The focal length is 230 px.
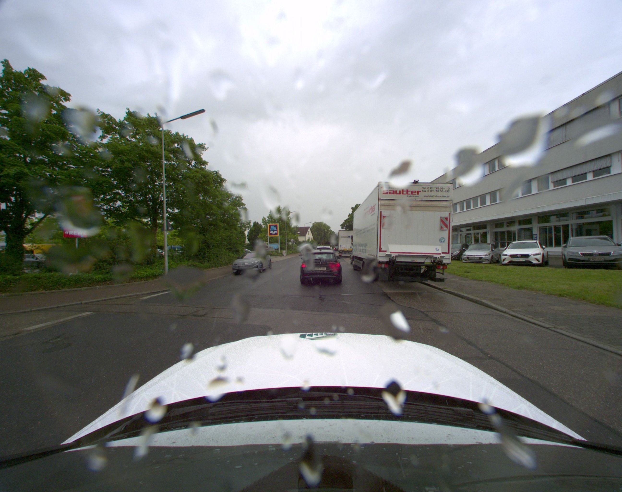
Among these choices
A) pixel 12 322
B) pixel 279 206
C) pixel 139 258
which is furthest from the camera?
pixel 279 206

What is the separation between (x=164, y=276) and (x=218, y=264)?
6.35 metres

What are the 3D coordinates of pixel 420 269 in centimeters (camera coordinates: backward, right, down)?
(-1025, 464, 109)

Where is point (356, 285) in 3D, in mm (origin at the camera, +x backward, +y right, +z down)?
(-9303, 1646, 1599)

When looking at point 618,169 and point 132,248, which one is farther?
point 618,169

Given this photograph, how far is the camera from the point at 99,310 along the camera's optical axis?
6.13 metres

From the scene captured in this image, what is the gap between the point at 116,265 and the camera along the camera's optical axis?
37.1ft

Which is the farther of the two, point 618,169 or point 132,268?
point 618,169

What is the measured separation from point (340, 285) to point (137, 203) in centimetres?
1667

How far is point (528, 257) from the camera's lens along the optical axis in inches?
489

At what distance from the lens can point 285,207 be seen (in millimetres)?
55826

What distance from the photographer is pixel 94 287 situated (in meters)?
9.84

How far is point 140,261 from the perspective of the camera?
41.0 feet

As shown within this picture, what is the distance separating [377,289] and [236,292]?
5.11m

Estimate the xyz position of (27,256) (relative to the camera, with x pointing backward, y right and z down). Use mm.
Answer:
(-11363, -14067, 574)

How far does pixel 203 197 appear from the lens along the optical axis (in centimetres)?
2095

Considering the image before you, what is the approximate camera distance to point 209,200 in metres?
21.5

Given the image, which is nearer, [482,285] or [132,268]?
[482,285]

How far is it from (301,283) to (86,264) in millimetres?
9784

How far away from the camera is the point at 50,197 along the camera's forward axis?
11.0 metres

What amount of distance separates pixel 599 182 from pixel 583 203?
2481 millimetres

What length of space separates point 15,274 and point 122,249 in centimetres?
381

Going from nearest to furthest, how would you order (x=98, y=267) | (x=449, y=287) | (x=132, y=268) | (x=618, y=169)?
1. (x=449, y=287)
2. (x=98, y=267)
3. (x=132, y=268)
4. (x=618, y=169)
